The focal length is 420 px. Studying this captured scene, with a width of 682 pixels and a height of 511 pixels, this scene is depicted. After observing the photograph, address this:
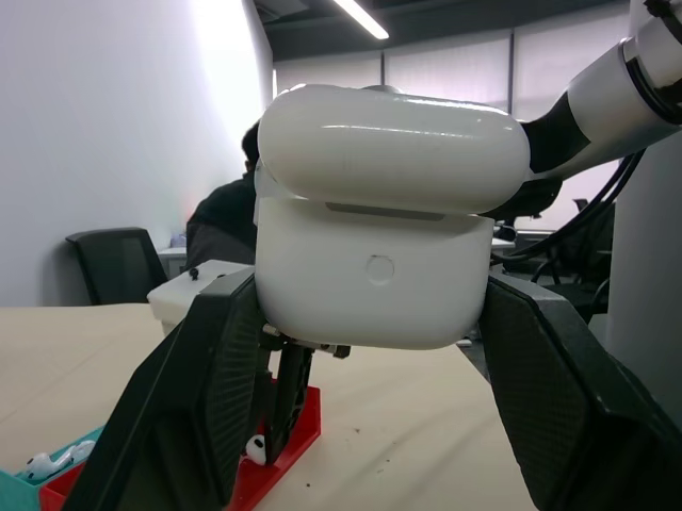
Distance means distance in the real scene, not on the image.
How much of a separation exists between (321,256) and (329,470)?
0.872ft

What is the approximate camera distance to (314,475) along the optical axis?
11.71 inches

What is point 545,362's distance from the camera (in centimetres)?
6.7

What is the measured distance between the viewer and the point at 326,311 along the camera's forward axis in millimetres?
88

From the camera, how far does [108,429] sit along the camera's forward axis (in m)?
0.061

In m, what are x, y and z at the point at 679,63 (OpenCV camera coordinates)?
(0.192, -0.111, 0.235)

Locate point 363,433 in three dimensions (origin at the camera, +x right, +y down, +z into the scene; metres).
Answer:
(0.020, 0.147, 0.352)

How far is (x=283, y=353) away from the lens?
214 millimetres

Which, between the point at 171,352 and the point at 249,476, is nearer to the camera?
the point at 171,352

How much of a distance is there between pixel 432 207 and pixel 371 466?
282 mm

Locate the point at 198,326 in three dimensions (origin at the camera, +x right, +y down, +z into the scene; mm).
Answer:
(-24, 11, 71)

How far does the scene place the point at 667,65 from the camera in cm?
23.8

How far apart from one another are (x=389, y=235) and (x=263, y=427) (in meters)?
0.181

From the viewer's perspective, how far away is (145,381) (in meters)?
0.065

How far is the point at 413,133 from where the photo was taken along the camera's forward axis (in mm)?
74

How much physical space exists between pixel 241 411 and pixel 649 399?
65 millimetres

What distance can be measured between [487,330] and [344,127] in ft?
0.181

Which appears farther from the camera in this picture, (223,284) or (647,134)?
(647,134)

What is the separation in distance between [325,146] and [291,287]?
0.030m

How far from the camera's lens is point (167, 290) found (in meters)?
0.214

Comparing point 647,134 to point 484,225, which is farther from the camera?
point 647,134
